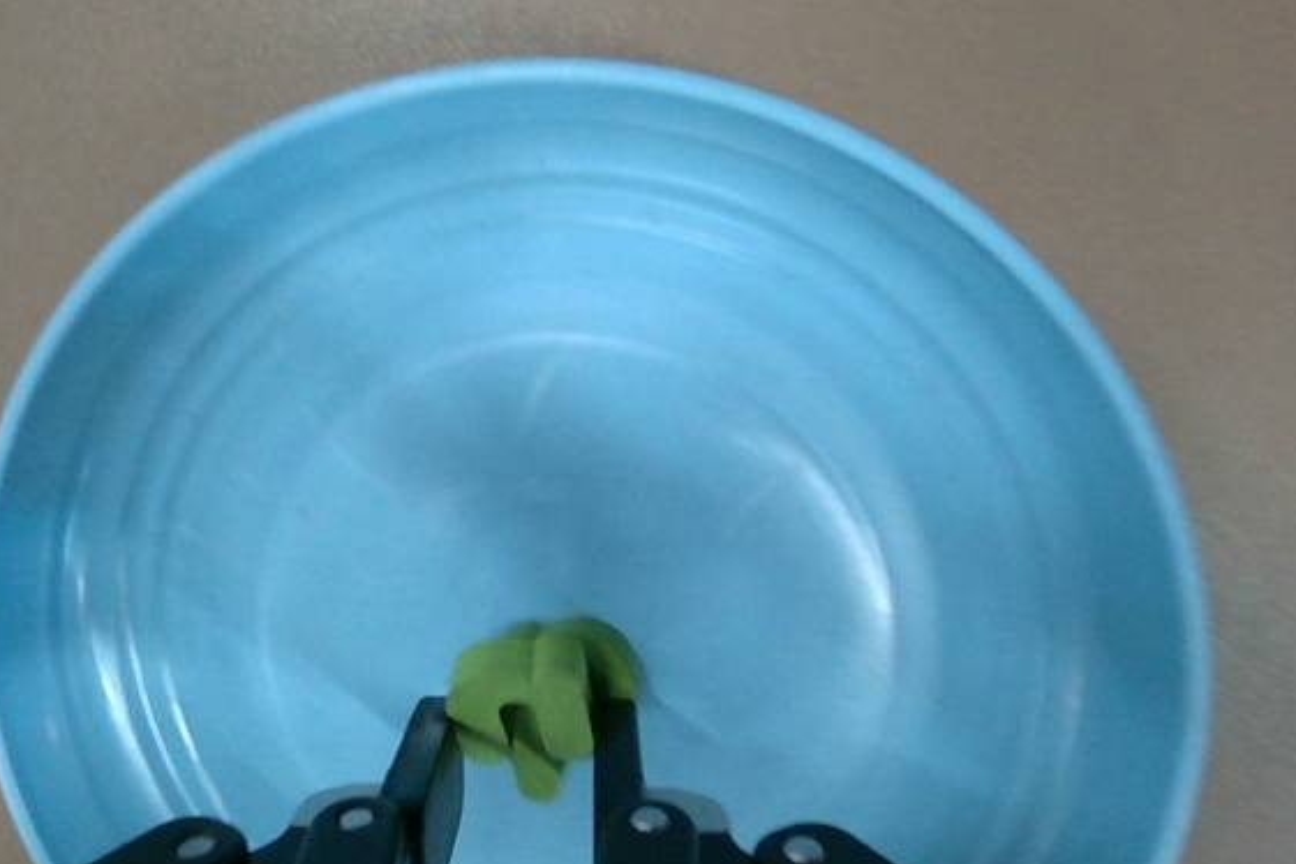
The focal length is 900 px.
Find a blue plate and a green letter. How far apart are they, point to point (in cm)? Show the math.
Blue plate: at (250, 345), depth ≈ 15.1 cm
Green letter: at (539, 698), depth ≈ 14.5 cm
Gap in the image plane ≈ 7.6 cm
Depth gap = 15.1 - 14.5 = 0.6 cm
Distance = sqrt(gap in the image plane^2 + depth gap^2) = sqrt(7.6^2 + 0.6^2) = 7.6 cm
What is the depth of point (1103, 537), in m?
0.138
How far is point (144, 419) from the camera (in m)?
0.152
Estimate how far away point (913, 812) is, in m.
0.161
